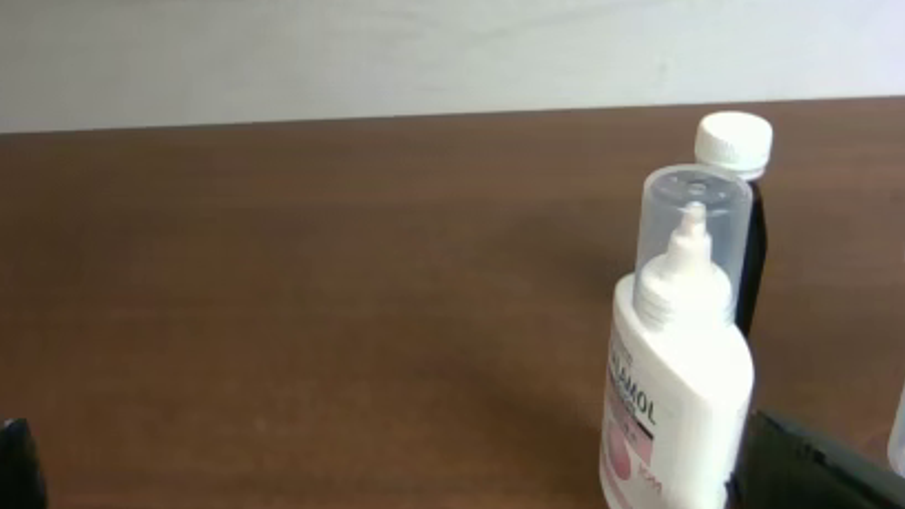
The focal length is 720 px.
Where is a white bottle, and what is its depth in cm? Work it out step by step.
Position in the image: (682, 361)
Opposite edges: (609, 382), (750, 395)
Size in pixels = √((750 - 609)² + (395 - 382)²) = 142 px
True size ≈ 4.6 cm
Depth = focal length × true size / size in pixels = 720 × 4.6 / 142 = 23.3 cm
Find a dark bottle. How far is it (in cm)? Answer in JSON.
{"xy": [735, 133], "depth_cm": 30.4}
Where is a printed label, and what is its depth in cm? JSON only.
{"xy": [642, 414], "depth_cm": 23.2}
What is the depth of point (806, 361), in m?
0.337
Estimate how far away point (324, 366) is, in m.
0.365
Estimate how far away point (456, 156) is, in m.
0.558
